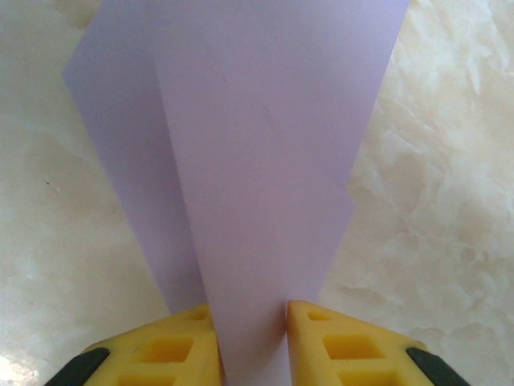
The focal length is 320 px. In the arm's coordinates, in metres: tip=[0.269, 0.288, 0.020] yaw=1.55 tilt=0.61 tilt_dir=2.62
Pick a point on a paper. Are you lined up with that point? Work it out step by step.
Paper: at (226, 110)
Spot straight below the gripper: (259, 315)
Error right in the picture: about -0.007 m
Error up in the picture: about 0.066 m
Picture right, in the arm's axes = (cos(yaw), sin(yaw)) = (cos(1.55), sin(1.55)) = (0.021, 1.000)
Picture up, in the arm's axes = (-sin(yaw), cos(yaw)) = (-1.000, 0.021)
Move = error right * picture right + error up * picture up = -0.007 * (0.021, 1.000) + 0.066 * (-1.000, 0.021) = (-0.066, -0.006) m
Target = tip + move = (0.269, 0.288) + (-0.066, -0.006) = (0.203, 0.282) m
Distance to move = sqrt((-0.066)^2 + (-0.006)^2) = 0.066 m
Lined up (within 0.02 m)? 0.066 >= 0.02, so no
